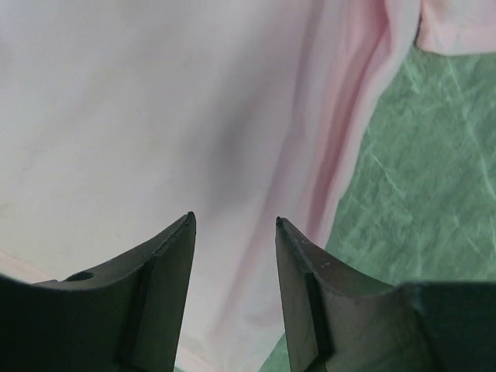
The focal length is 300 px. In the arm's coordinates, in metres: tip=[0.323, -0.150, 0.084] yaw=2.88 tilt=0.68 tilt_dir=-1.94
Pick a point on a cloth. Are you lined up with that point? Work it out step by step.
Cloth: pixel (149, 111)
Going straight down, the gripper lands at: (230, 191)
Gap right in the picture ≈ -0.054 m
Gap up in the picture ≈ 0.056 m
Picture right, in the arm's axes = (cos(yaw), sin(yaw)) = (cos(2.88), sin(2.88)) = (-0.966, 0.259)
Picture up, in the arm's axes = (-sin(yaw), cos(yaw)) = (-0.259, -0.966)
Move = gap right × picture right + gap up × picture up = -0.054 × (-0.966, 0.259) + 0.056 × (-0.259, -0.966) = (0.038, -0.068) m
New position = tip + move = (0.323, -0.150) + (0.038, -0.068) = (0.361, -0.218) m
Distance to move = √(0.038² + (-0.068)²) = 0.078 m
Lined up (within 0.02 m)? 0.078 ≥ 0.02, so no
